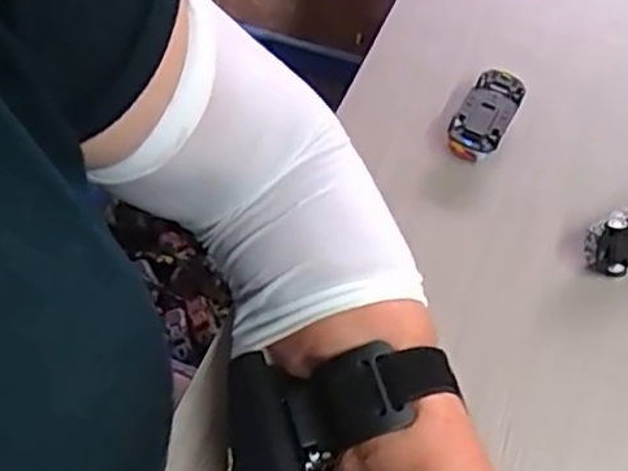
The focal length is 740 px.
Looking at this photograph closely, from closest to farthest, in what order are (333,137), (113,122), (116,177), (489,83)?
(113,122) < (116,177) < (333,137) < (489,83)

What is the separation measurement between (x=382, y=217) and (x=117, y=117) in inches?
5.09

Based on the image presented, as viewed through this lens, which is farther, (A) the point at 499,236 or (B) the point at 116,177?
(A) the point at 499,236

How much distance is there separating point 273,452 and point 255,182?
0.112 metres

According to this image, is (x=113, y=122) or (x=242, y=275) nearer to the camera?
(x=113, y=122)

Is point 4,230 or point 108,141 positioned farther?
point 4,230

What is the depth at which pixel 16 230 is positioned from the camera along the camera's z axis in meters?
0.291

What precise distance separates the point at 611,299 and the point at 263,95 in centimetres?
21.5

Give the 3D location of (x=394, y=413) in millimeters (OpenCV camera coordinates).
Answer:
(31, 68, 280)

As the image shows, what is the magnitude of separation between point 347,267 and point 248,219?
0.173 feet

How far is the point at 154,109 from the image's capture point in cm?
26.9

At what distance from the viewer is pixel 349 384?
0.956 feet

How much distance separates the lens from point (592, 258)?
0.385 metres

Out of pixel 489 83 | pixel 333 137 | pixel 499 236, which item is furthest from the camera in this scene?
pixel 489 83

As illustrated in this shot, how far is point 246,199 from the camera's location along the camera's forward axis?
325 mm

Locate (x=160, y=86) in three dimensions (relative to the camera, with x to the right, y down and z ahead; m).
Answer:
(-0.055, -0.053, 0.266)

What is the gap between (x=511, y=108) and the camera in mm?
434

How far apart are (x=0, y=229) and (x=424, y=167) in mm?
236

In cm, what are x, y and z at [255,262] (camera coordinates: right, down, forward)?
(-2.6, 1.2, 33.2)

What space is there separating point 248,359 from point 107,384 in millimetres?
60

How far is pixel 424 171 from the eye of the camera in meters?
0.430

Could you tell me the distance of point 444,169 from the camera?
0.429 meters

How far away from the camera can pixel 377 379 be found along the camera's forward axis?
287 mm
